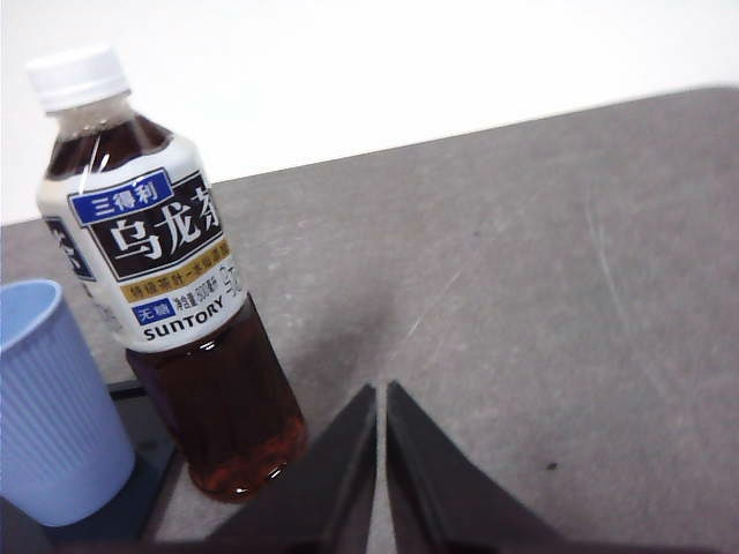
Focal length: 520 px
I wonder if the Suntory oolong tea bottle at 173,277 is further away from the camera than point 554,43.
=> no
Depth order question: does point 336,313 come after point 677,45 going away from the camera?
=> no
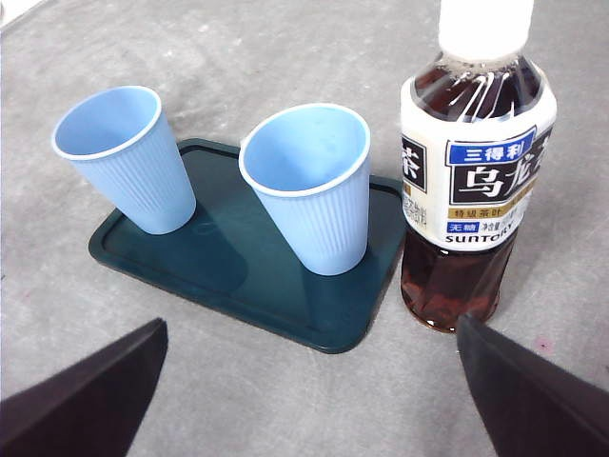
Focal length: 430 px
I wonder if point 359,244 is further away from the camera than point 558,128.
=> no
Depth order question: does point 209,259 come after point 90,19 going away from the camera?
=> no
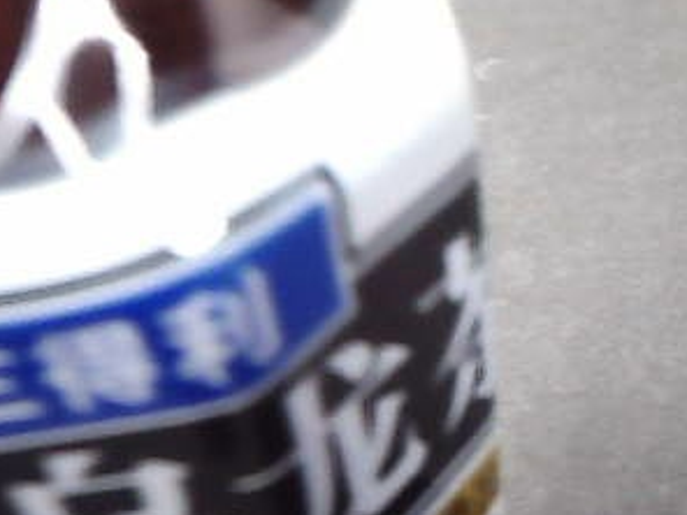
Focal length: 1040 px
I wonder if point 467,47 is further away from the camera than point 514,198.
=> yes
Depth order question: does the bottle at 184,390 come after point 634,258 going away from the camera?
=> no
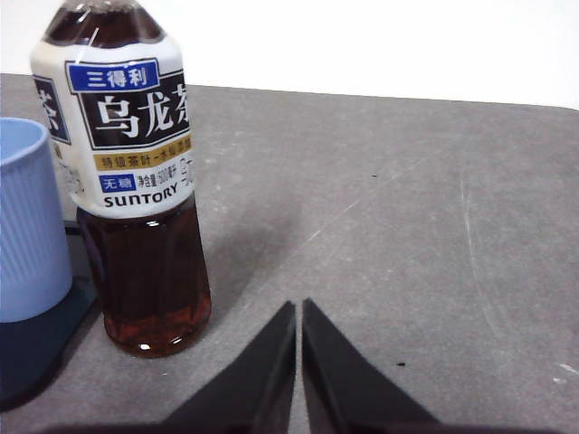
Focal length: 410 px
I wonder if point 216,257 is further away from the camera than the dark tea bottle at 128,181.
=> yes
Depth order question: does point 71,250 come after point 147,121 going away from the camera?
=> yes
